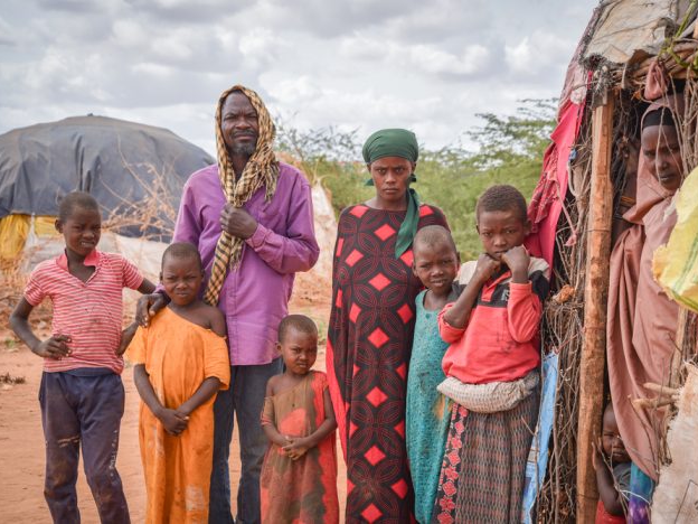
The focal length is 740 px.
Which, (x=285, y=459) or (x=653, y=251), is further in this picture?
(x=285, y=459)

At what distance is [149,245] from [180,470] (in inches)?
341

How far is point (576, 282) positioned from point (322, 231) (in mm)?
10219

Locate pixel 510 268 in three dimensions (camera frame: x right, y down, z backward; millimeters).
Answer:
(624, 24, -2840)

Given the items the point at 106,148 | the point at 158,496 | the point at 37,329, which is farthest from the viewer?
the point at 106,148

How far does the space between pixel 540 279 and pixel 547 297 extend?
0.42 ft

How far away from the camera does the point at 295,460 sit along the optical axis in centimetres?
339

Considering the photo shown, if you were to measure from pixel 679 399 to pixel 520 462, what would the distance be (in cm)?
87

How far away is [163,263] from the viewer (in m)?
3.31

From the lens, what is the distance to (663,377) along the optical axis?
2.41 meters

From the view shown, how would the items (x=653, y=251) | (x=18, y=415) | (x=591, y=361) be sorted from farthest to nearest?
(x=18, y=415) > (x=591, y=361) > (x=653, y=251)

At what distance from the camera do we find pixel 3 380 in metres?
7.80

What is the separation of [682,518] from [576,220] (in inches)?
49.3

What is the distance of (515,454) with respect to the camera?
2.92m

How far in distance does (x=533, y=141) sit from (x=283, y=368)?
25.9 ft

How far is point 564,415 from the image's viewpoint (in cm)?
294

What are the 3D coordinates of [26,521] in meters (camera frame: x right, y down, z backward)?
(-1.83, 1.47, -4.19)

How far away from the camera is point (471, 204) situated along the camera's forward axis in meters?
12.4

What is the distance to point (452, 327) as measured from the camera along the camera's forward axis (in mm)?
2958

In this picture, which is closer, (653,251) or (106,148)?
(653,251)

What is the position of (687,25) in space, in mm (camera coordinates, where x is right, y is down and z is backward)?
(1084, -758, -2356)

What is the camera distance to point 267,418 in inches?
134
